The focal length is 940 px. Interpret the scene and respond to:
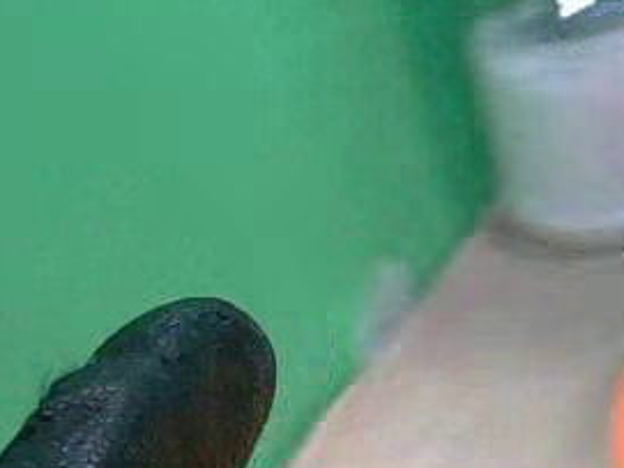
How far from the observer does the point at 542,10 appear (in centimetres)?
38.5

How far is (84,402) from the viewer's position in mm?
77

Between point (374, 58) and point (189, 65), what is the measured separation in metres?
0.102

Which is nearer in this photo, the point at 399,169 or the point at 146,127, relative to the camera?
the point at 146,127

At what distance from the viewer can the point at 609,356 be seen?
0.350m

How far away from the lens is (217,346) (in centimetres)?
9.1

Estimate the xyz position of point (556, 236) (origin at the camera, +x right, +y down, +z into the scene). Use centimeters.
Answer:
(11.3, 0.1, 42.5)

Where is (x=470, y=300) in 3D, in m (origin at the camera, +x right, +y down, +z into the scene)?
(0.071, 0.030, 0.413)

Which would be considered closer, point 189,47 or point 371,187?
point 189,47

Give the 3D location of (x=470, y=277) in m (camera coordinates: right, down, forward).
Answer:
(0.073, 0.020, 0.428)

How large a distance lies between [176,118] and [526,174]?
172mm

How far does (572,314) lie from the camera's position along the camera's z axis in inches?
15.08

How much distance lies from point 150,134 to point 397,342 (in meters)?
0.144

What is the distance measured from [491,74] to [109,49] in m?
0.176

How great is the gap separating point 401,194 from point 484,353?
0.083 m

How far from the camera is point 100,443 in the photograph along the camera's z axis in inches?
2.84

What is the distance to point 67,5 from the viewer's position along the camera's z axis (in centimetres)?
29.3

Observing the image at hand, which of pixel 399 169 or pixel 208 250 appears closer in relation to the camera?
pixel 208 250

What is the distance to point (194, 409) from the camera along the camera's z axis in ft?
0.275

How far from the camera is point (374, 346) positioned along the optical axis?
0.400 m

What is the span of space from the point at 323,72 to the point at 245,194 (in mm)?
65
